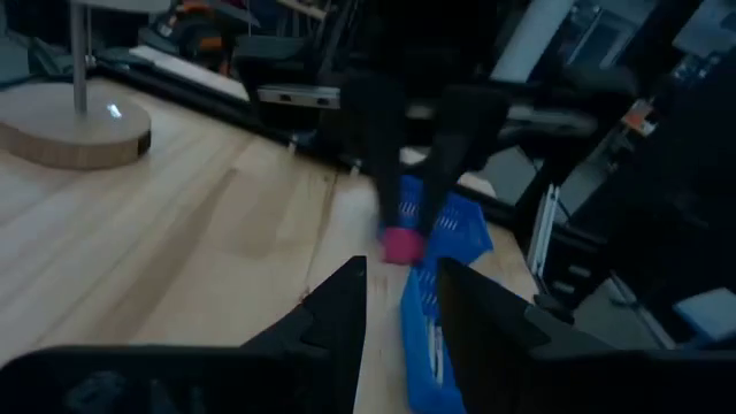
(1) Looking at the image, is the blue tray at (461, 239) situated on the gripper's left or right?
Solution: right
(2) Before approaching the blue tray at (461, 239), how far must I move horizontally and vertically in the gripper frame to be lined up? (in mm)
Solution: right by 105 mm, then down by 143 mm
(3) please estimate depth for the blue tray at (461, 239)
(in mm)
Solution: 478 mm
